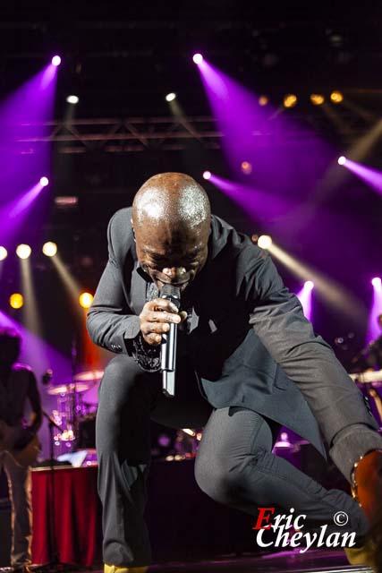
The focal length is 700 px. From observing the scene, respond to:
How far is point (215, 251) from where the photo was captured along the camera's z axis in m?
2.84

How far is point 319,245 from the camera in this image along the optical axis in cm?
1434

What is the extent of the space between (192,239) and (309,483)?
1.17 m

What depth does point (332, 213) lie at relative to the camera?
14031 mm

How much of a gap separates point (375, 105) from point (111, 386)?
401 inches

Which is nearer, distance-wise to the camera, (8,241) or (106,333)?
(106,333)

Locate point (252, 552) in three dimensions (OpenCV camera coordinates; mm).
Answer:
(585, 2523, 6629)

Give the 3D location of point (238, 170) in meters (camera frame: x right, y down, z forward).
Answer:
(0.90, -2.21, 13.32)

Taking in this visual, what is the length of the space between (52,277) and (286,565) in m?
11.6

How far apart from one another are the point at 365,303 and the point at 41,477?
368 inches

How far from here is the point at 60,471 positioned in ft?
22.5

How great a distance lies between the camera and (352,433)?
2293 millimetres

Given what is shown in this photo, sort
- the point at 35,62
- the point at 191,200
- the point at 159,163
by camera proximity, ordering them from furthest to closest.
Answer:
1. the point at 159,163
2. the point at 35,62
3. the point at 191,200

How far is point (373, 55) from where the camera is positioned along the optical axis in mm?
10703

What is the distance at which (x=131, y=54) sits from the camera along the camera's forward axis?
10.6 m

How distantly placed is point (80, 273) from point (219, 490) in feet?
37.9

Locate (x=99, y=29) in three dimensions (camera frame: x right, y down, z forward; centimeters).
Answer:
(-133, -372, 1016)

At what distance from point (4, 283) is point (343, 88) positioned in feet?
23.5

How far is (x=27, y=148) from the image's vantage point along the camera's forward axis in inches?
464

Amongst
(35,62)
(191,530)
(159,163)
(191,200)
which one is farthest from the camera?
(159,163)

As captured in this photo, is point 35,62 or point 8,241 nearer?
point 35,62

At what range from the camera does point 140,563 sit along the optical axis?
276 cm

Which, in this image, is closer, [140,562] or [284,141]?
[140,562]
